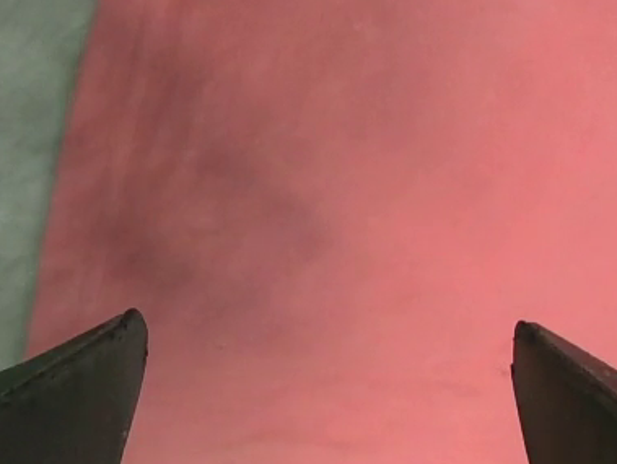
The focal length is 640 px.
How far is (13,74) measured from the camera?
203 millimetres

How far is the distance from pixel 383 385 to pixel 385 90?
0.16 metres

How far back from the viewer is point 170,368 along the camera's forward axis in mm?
272

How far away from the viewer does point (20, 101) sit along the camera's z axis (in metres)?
0.21

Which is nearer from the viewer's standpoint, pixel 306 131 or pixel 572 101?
pixel 306 131

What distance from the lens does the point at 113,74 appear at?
21.5 centimetres

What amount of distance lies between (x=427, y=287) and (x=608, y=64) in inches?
5.67

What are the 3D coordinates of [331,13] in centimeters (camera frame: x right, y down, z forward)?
(0.9, -8.1, 23.9)

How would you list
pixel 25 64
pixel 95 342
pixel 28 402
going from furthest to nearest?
pixel 25 64 > pixel 95 342 > pixel 28 402

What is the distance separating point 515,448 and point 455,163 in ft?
0.76

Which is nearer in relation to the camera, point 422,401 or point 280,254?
point 280,254

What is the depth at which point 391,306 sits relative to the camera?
1.030 feet

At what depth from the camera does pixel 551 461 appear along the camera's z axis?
115mm

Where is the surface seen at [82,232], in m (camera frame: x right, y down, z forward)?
(-0.080, 0.000, 0.232)

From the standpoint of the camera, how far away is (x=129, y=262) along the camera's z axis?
245 millimetres

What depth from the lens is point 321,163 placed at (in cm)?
26.3

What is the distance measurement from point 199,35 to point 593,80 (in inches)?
7.92

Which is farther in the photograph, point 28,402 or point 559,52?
point 559,52

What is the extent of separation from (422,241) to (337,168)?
6.5 cm

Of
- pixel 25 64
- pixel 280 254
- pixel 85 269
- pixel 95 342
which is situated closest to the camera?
pixel 95 342

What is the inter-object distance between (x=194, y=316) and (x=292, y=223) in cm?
5.6

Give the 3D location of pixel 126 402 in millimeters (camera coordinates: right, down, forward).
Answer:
(-39, 37, 139)

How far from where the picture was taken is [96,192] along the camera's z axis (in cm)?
22.9
